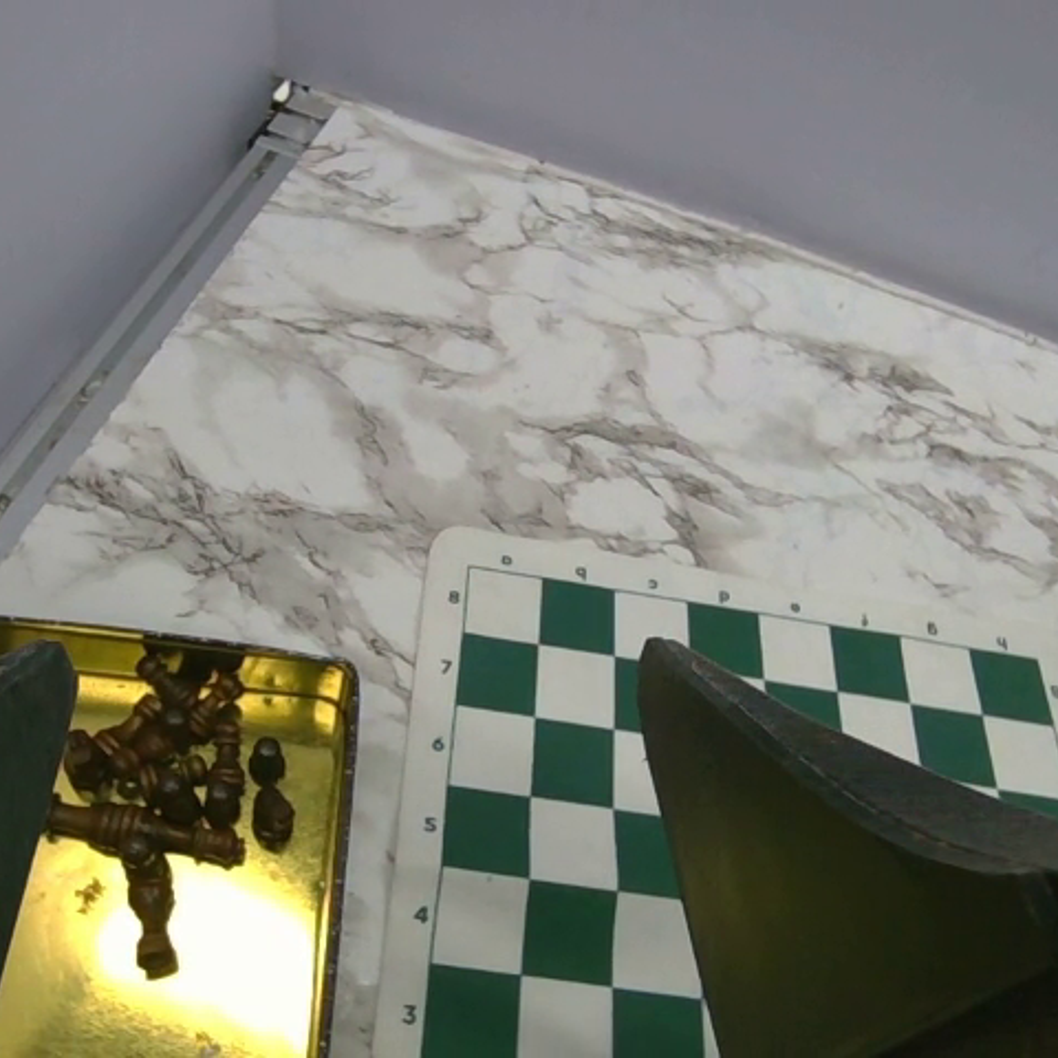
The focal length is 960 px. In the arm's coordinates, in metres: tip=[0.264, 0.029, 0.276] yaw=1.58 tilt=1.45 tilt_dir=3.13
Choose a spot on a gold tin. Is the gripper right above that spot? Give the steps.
Gold tin: at (243, 1003)
Spot straight below the gripper: (294, 958)
Error right in the picture ≈ -0.018 m
Error up in the picture ≈ -0.017 m
Picture right, in the arm's axes = (cos(yaw), sin(yaw)) = (cos(1.58), sin(1.58)) = (-0.009, 1.000)
Picture up, in the arm's axes = (-sin(yaw), cos(yaw)) = (-1.000, -0.009)
Move = error right · picture right + error up · picture up = -0.018 · (-0.009, 1.000) + (-0.017) · (-1.000, -0.009) = (0.017, -0.018) m
New position = tip + move = (0.264, 0.029) + (0.017, -0.018) = (0.281, 0.011) m
Length of the move = √(0.017² + (-0.018)²) = 0.025 m
Lined up (within 0.02 m)? 0.025 ≥ 0.02, so no
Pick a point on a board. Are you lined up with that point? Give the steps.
Board: at (536, 942)
Spot straight below the gripper: (294, 958)
Error right in the picture ≈ 0.097 m
Error up in the picture ≈ 0.007 m
Picture right, in the arm's axes = (cos(yaw), sin(yaw)) = (cos(1.58), sin(1.58)) = (-0.009, 1.000)
Picture up, in the arm's axes = (-sin(yaw), cos(yaw)) = (-1.000, -0.009)
Move = error right · picture right + error up · picture up = 0.097 · (-0.009, 1.000) + 0.007 · (-1.000, -0.009) = (-0.008, 0.097) m
New position = tip + move = (0.264, 0.029) + (-0.008, 0.097) = (0.256, 0.126) m
Length of the move = √((-0.008)² + 0.097²) = 0.097 m
Lined up (within 0.02 m)? 0.097 ≥ 0.02, so no
